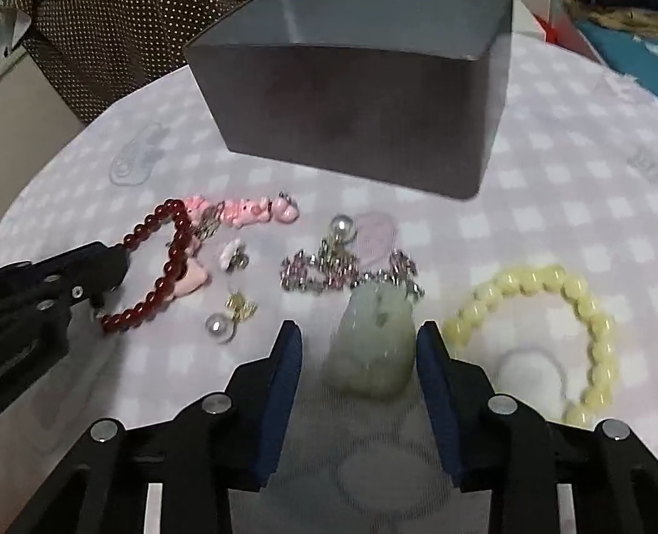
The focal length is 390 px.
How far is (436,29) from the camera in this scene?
12.1 cm

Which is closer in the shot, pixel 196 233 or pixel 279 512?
pixel 279 512

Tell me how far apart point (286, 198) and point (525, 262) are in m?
0.105

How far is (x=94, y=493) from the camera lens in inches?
1.97

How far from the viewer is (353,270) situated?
152 mm

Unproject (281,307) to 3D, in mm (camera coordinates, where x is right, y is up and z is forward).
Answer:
(-19, -16, 150)

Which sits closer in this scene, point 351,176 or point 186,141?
point 351,176

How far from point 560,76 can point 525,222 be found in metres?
0.132

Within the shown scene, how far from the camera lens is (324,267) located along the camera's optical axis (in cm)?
15.4

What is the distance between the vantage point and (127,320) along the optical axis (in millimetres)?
156

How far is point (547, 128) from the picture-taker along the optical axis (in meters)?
0.172

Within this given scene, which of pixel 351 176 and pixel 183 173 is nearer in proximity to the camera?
pixel 351 176

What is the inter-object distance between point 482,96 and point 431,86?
18 millimetres

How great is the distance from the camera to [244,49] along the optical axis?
14.1 cm

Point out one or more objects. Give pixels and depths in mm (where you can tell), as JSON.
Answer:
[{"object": "open grey metal tin", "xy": [348, 123], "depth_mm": 152}, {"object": "silver chain", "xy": [323, 267]}, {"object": "pearl earring", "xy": [219, 327], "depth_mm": 146}, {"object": "yellow bead bracelet", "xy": [592, 323]}, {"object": "pale green jade pendant", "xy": [373, 355], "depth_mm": 127}]

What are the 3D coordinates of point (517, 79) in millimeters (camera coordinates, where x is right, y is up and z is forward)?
(116, 116, 199)

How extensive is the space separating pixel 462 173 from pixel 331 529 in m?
0.140

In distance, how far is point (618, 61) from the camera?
2.061ft
